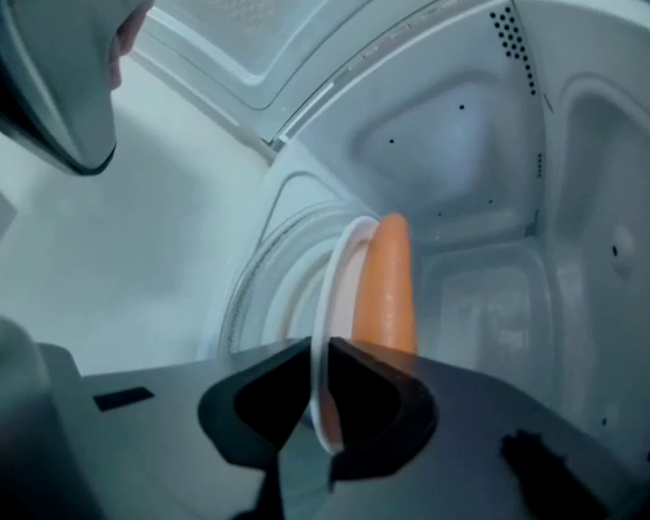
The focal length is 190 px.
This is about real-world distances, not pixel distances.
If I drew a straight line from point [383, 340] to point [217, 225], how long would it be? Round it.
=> My estimate is 14 centimeters.
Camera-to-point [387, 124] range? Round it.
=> Looks like 12 centimeters.
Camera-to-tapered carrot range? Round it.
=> About 12 centimeters.
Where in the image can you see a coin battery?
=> I don't see the coin battery anywhere in the frame.
